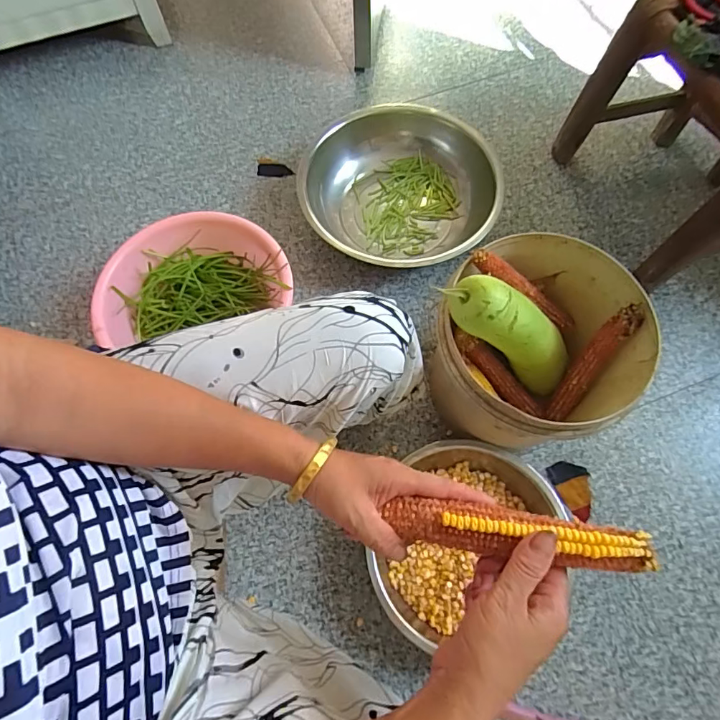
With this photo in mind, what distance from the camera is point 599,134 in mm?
1043

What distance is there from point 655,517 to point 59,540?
0.804m

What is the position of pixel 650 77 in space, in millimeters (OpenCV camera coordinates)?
(701, -683, 1123)

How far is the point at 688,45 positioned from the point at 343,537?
89.2cm

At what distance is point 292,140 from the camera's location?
104.3 centimetres

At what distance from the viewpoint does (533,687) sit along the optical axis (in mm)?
681

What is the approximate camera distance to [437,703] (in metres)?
0.286

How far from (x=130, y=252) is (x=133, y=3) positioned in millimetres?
698

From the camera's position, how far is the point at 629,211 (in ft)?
3.173

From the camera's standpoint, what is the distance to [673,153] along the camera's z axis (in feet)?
3.365

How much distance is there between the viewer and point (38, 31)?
1.011 metres

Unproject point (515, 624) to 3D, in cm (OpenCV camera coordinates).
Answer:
(9.5, 16.0, 29.8)

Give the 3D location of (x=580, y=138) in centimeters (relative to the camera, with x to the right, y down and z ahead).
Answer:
(45.6, -46.0, 96.9)

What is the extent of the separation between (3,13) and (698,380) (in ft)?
5.081

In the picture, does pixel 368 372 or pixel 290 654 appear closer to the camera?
pixel 368 372

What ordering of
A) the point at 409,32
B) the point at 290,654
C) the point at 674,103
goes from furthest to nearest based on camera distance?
the point at 409,32
the point at 674,103
the point at 290,654

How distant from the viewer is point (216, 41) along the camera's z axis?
1208mm

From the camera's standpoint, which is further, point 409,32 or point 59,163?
point 409,32

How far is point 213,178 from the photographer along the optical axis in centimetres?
100.3

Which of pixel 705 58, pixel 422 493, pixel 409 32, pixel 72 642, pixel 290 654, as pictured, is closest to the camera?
pixel 72 642

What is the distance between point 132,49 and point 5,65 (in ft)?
0.994

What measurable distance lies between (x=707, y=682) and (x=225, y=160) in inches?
48.12
